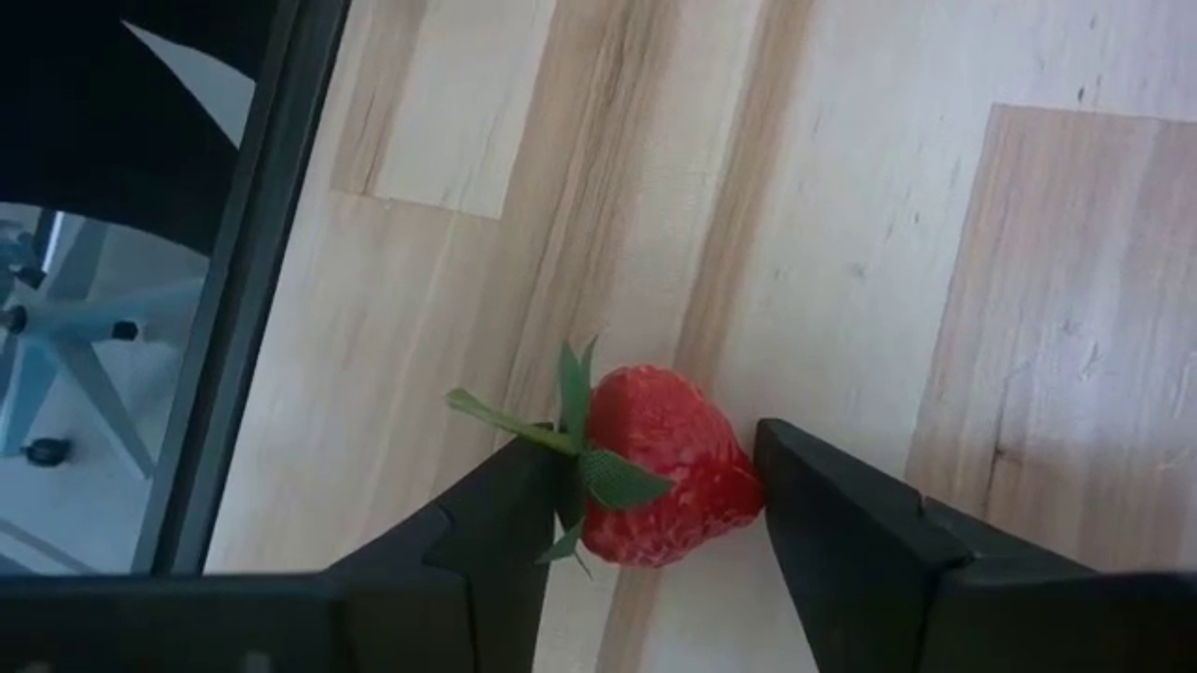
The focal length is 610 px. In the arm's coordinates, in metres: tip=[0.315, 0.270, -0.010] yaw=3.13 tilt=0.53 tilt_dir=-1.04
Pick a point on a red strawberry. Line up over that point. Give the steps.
Red strawberry: pixel (659, 423)
Spot straight below the gripper: (661, 443)
Gap right in the image ≈ 0.002 m
Gap up in the image ≈ 0.004 m
Image right, in the arm's axes = (cos(yaw), sin(yaw)) = (cos(3.13), sin(3.13)) = (-1.000, 0.012)
Image up, in the arm's axes = (-sin(yaw), cos(yaw)) = (-0.012, -1.000)
Move = gap right × image right + gap up × image up = 0.002 × (-1.000, 0.012) + 0.004 × (-0.012, -1.000) = (-0.002, -0.004) m
Goal = tip + move = (0.315, 0.270) + (-0.002, -0.004) = (0.313, 0.266) m
Length of the move = √((-0.002)² + (-0.004)²) = 0.004 m
Lined up before the move (within 0.02 m)? 0.004 < 0.02, so yes
